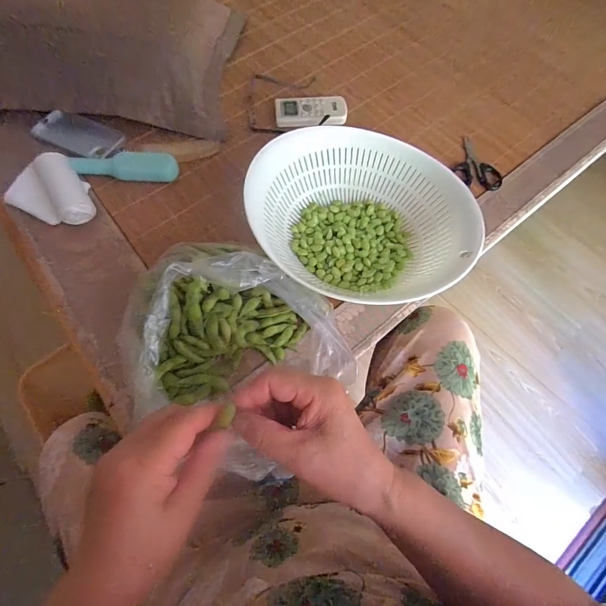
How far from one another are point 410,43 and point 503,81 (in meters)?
0.20

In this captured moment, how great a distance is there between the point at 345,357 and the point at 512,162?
17.36 inches

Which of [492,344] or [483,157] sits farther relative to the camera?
[492,344]

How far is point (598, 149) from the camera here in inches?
22.75

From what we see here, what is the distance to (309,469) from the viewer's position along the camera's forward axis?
8.85 inches

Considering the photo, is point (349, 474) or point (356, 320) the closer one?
point (349, 474)

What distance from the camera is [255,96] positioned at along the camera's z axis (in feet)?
2.04

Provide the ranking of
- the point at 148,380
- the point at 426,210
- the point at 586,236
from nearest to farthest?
1. the point at 148,380
2. the point at 426,210
3. the point at 586,236

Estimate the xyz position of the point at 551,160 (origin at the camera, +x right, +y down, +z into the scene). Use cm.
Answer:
(40.5, -23.3, 55.1)

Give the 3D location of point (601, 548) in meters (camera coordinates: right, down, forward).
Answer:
(0.666, 0.548, 0.753)

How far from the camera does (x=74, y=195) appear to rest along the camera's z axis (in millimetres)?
482

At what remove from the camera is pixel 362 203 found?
1.654 ft

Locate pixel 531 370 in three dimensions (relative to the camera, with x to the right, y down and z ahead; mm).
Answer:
(604, 177, 891)

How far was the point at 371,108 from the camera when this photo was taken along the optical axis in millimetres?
605

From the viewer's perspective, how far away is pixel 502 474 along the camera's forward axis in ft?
2.68

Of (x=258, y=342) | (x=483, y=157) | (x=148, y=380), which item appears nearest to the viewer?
(x=148, y=380)

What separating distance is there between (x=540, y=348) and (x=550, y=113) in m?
0.59

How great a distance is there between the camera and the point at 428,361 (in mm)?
434

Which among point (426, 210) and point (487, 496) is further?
point (487, 496)

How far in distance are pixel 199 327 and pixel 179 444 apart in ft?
0.62

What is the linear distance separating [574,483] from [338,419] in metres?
0.93

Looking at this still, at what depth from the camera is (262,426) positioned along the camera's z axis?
236mm

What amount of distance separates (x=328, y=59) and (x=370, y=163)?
1.128 feet
